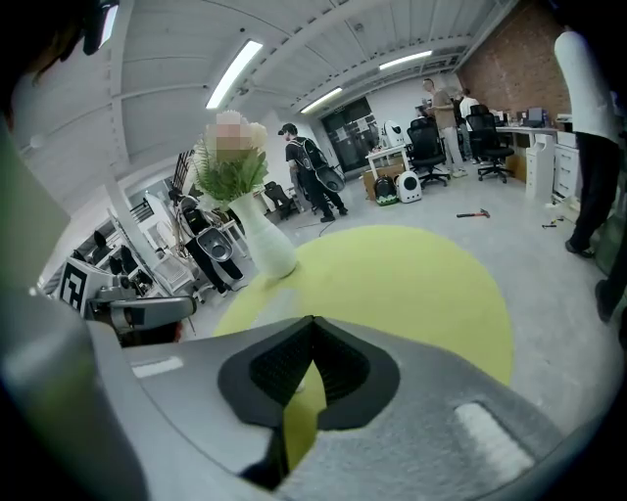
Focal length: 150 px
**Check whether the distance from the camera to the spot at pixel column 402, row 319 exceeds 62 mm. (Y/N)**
Y

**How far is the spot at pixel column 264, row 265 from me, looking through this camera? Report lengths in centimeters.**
31.6 cm.

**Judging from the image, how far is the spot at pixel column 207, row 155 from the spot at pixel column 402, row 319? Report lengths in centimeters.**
It's about 37.5 cm.

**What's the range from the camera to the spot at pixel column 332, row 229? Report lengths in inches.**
The camera is 85.3 in from the spot at pixel column 332, row 229.

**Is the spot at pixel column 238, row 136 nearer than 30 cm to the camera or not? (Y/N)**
Y

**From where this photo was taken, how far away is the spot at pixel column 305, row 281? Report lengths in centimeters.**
It's 29.6 cm away.

